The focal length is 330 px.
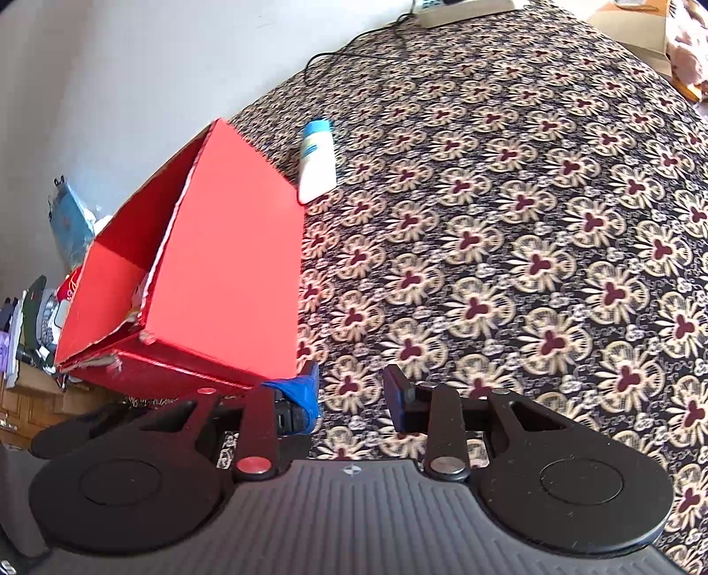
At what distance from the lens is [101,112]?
1.708 ft

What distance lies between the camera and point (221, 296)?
200 millimetres

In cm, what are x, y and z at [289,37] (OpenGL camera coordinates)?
(-12.2, 46.8, -47.4)

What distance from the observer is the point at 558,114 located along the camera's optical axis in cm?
21.3

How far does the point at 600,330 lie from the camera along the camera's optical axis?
14.8 centimetres

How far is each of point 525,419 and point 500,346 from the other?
112 millimetres

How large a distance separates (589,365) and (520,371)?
0.04 m

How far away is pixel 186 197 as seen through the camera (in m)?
0.19

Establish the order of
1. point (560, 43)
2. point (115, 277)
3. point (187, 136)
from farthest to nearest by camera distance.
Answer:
point (187, 136) > point (115, 277) > point (560, 43)

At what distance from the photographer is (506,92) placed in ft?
0.83

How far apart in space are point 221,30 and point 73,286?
702 millimetres

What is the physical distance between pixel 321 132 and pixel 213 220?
19.4 cm

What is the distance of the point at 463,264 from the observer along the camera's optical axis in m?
0.21

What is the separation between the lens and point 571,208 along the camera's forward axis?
0.18 meters

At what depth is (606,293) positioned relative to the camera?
0.15 metres

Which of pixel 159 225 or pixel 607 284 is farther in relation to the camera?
pixel 159 225

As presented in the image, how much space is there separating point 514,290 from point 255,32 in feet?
2.03

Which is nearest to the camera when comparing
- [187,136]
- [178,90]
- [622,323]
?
[622,323]

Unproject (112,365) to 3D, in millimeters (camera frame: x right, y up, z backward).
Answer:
(-155, -49, -165)

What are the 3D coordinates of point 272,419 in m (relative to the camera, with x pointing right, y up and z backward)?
(-0.019, -0.031, -0.072)

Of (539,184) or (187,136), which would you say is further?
(187,136)

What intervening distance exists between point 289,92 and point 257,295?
1.465 ft
